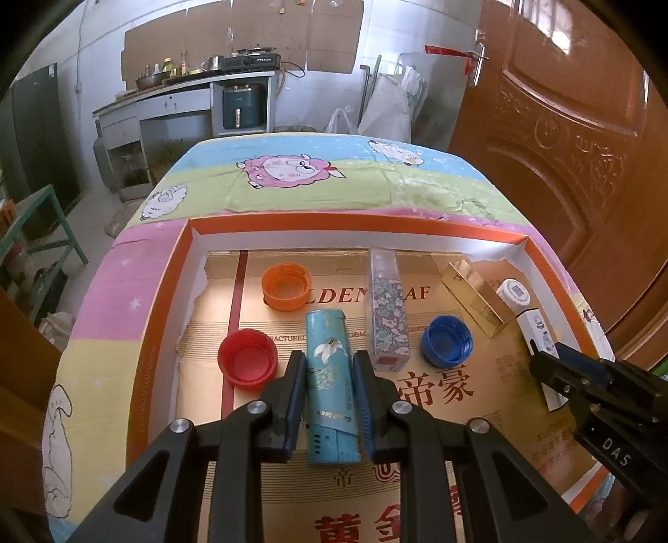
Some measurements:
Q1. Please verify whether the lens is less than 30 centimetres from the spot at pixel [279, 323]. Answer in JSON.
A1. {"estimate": true}

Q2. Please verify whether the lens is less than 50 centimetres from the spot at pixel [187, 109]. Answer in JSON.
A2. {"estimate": false}

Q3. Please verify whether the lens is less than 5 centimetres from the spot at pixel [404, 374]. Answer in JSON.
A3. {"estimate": false}

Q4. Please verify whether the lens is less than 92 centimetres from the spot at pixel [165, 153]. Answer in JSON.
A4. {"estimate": false}

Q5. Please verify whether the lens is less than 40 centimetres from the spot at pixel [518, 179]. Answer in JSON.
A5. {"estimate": false}

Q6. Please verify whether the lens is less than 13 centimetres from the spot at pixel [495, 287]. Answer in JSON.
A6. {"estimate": false}

